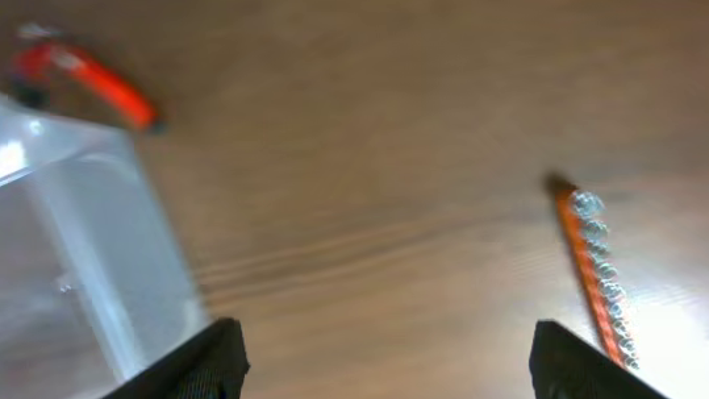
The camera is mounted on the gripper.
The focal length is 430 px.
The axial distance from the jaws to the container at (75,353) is 14.8 centimetres.
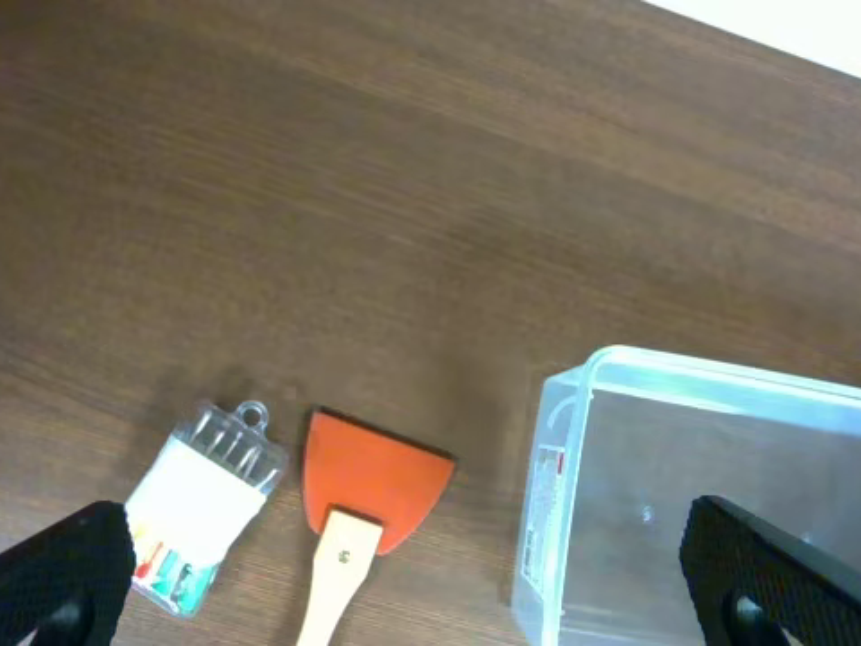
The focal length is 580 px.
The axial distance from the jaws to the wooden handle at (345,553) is 18.6 centimetres.
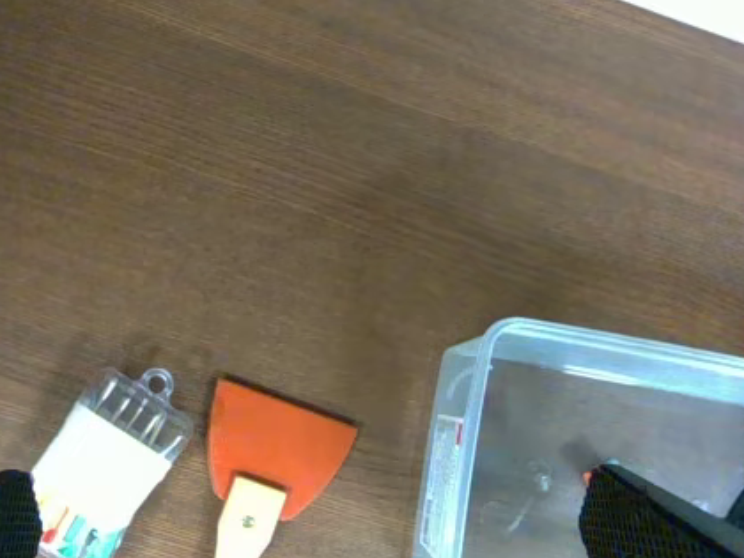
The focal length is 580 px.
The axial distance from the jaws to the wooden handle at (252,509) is 18.9 centimetres.
